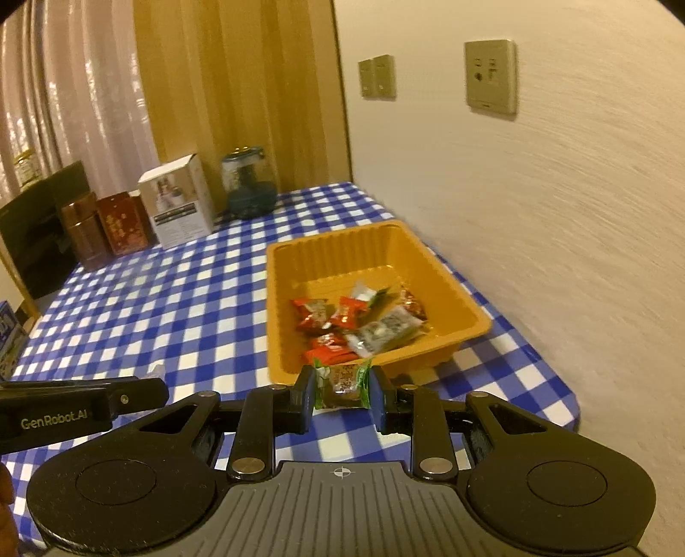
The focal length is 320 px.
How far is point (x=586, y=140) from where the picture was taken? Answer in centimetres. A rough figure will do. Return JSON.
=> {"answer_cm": 19}
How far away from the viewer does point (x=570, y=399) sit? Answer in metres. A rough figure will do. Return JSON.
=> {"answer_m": 0.27}
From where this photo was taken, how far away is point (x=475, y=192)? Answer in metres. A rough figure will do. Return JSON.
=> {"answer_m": 0.38}
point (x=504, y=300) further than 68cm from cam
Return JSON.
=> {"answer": false}
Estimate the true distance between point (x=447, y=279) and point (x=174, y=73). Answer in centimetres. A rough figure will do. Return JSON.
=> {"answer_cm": 79}
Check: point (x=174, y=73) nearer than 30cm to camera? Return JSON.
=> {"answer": false}
